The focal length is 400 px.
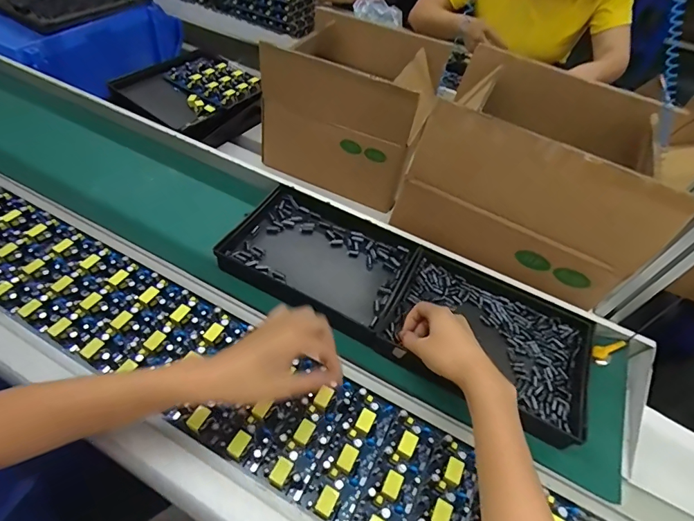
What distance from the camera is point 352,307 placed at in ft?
1.632

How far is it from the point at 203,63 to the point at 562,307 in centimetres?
90.6

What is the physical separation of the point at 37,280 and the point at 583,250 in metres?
0.658

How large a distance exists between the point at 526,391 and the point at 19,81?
0.988 meters

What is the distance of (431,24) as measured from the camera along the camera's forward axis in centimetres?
113.3

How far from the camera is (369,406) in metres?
0.425

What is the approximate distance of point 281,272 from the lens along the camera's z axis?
0.516 meters

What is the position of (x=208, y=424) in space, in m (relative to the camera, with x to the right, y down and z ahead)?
(-0.139, 0.164, 0.389)

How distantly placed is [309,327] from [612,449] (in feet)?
1.149

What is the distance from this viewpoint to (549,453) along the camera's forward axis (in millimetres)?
439

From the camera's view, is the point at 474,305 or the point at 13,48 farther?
the point at 13,48

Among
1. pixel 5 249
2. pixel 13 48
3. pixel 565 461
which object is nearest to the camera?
pixel 565 461

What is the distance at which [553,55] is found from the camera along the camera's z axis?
1.192 m

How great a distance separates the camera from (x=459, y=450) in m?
0.411

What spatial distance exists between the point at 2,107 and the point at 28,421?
0.755 m

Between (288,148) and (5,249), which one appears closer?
(5,249)

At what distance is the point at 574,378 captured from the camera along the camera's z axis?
0.478 metres

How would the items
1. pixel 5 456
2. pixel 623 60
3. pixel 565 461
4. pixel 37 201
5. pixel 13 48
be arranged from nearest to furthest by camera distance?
pixel 5 456
pixel 565 461
pixel 37 201
pixel 13 48
pixel 623 60

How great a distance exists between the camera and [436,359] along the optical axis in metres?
0.396

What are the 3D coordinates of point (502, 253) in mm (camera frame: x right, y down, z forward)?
(200, -9, 530)

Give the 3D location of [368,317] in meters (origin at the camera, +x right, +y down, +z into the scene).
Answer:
(0.025, 0.071, 0.494)

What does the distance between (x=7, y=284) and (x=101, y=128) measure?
345 millimetres

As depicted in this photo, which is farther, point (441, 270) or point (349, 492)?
point (441, 270)
